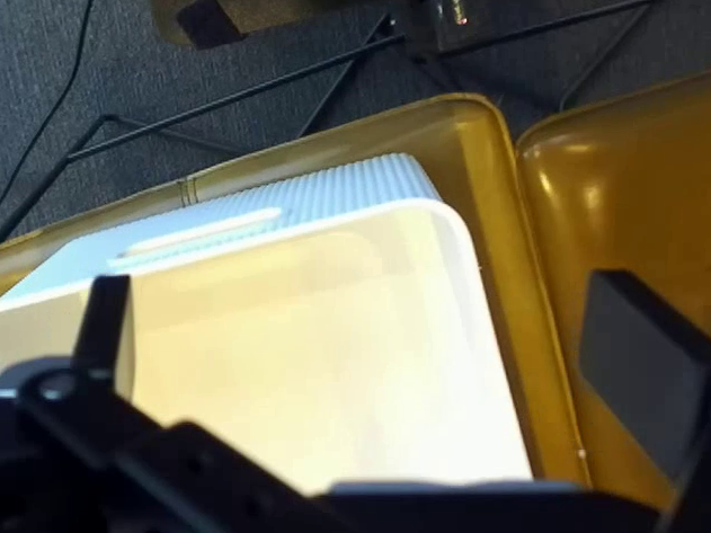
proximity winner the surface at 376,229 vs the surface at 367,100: the surface at 376,229
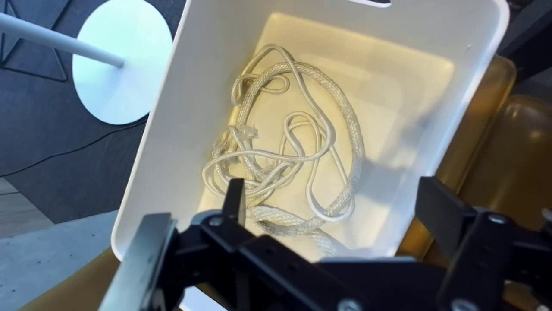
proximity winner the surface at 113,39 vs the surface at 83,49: the surface at 83,49
